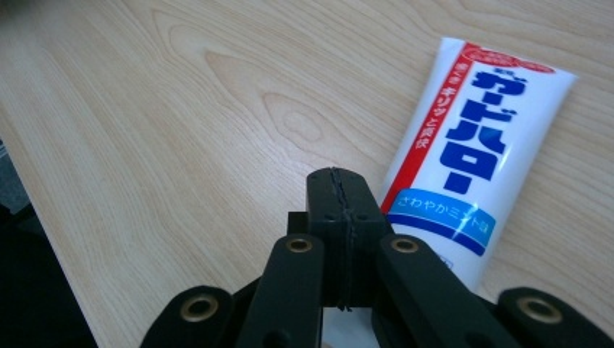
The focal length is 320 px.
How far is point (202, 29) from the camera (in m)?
0.209
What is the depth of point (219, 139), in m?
0.166
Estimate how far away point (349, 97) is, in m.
0.165
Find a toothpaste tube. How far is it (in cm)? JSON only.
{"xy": [465, 152], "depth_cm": 11.4}
